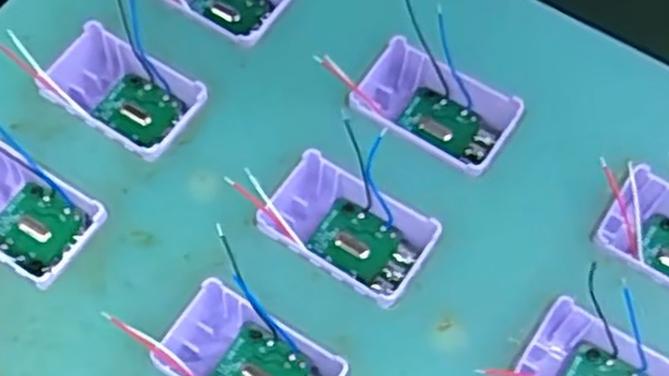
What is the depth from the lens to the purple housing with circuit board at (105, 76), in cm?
15.9
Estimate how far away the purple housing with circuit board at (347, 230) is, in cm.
14.8
